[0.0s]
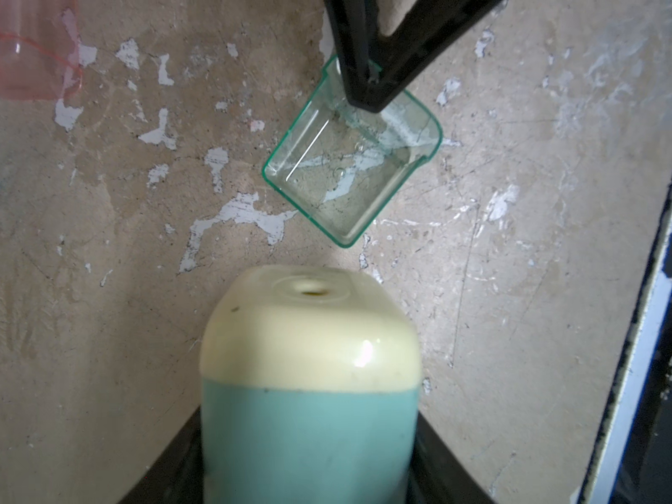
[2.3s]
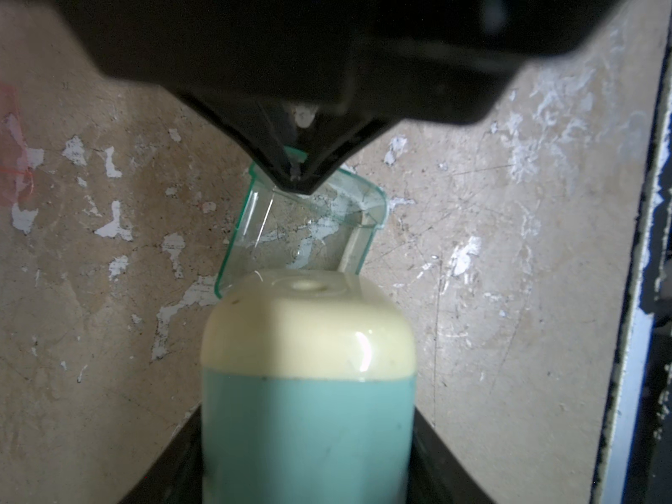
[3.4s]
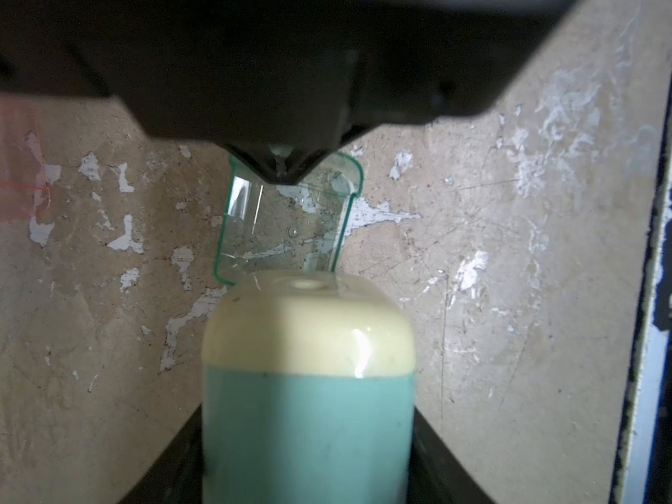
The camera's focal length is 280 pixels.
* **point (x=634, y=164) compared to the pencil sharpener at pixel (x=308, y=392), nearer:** The pencil sharpener at pixel (x=308, y=392)
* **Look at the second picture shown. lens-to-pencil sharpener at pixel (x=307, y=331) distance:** 63 millimeters
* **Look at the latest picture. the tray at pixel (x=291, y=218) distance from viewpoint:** 144 millimeters
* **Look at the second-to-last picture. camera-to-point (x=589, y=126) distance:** 138 millimeters
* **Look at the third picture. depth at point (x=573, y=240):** 140 millimeters
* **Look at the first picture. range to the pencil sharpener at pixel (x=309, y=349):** 62 millimeters
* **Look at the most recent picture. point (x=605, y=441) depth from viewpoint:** 144 millimeters
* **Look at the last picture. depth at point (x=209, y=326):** 67 millimeters
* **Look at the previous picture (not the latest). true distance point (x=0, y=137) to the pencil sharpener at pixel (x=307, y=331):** 213 millimeters
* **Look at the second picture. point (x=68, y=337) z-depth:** 148 millimeters
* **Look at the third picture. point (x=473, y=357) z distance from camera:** 144 millimeters
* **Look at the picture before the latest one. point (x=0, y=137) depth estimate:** 140 millimeters
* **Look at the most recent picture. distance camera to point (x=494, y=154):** 139 millimeters
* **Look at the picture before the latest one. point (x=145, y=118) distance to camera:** 139 millimeters
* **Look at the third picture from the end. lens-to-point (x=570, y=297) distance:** 151 millimeters
